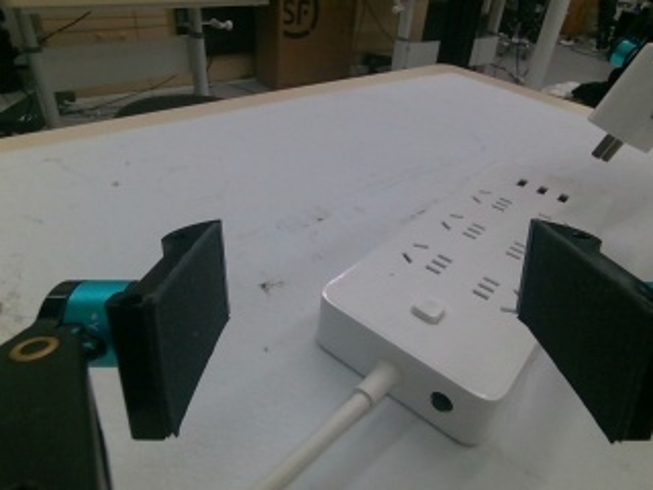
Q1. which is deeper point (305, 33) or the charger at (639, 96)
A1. Point (305, 33) is further away.

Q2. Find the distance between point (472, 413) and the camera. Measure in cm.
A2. Maybe 16.3 cm.

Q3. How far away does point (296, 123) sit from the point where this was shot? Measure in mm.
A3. The depth is 442 mm.

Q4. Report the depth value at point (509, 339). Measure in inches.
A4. I'd say 7.1 in.

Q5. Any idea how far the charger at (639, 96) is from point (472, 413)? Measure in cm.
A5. They're about 20.5 cm apart.

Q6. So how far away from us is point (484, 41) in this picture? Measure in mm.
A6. About 2444 mm from the camera.

